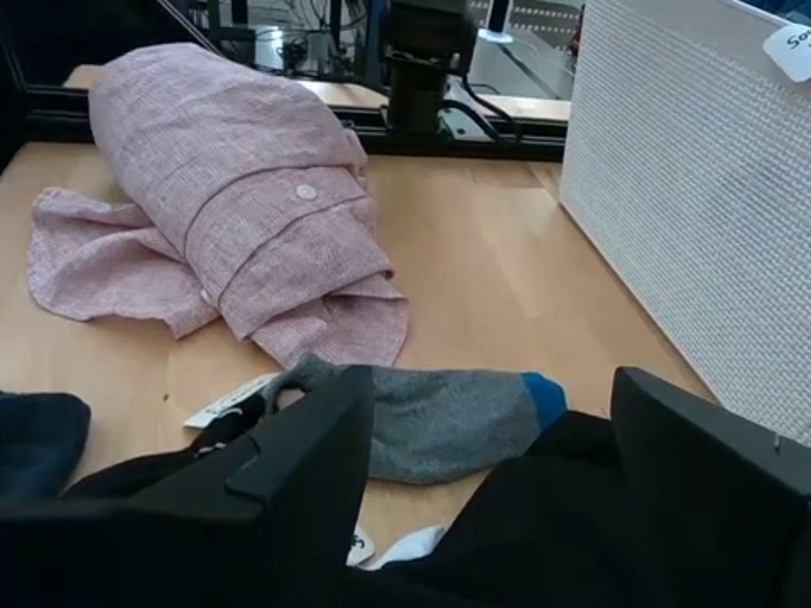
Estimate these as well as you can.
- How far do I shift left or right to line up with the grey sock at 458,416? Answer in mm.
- 5 millimetres left
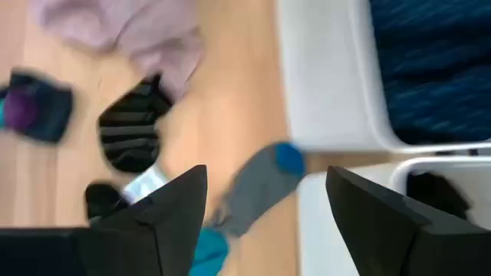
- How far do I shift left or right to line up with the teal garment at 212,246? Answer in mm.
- 58 millimetres left
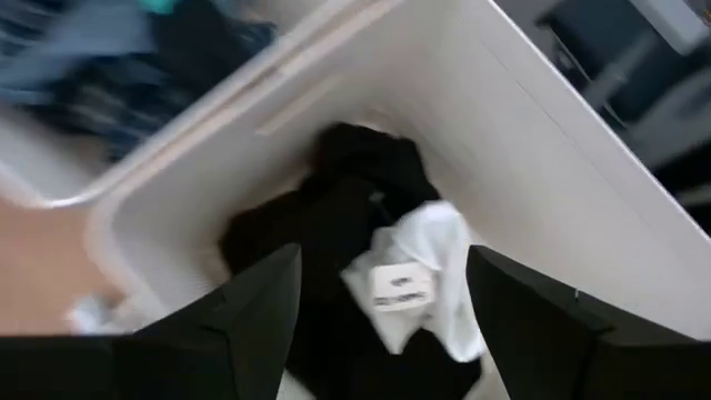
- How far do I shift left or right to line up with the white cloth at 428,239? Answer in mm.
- 45 millimetres right
